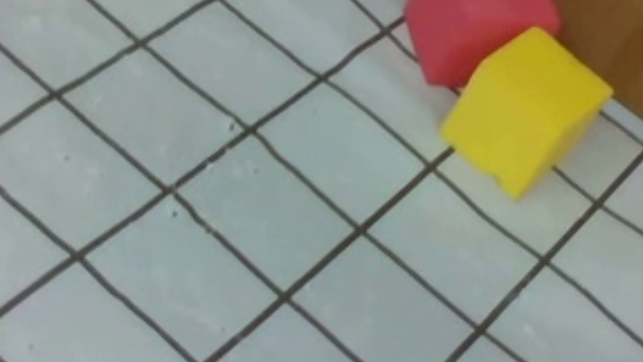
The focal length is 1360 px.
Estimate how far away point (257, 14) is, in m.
0.46
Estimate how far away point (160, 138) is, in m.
0.41
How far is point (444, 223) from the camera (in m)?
0.43
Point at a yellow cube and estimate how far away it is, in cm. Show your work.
Location: (529, 104)
Edge pixels: (477, 164), (570, 55)
Span in the image = √((570 − 477)² + (164 − 55)²) = 143 px
True span ≈ 4.6 cm
Distance from the camera = focal length × true span ÷ span in the image = 1360 × 4.6 ÷ 143 = 43.7 cm
